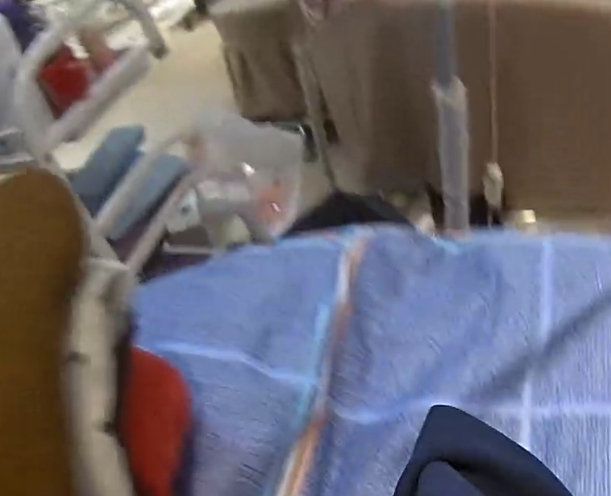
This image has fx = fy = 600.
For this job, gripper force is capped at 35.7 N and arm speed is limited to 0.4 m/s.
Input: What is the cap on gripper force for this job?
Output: 35.7 N
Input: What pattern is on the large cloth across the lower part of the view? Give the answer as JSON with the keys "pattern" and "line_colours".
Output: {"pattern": "large checks made of crossing lines", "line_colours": ["pale blue", "white", "orange"]}
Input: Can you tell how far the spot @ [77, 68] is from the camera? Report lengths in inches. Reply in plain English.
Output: That's 34 in.
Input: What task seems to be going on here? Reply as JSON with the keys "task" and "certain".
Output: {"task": "possibly handling or arranging cloth items on a fabric-covered surface", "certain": false}
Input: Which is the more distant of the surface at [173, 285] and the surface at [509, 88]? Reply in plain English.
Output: The surface at [509, 88] is farther.
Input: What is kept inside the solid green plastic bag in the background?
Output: The plastic bag is not green; it is clear or whitish and see-through.
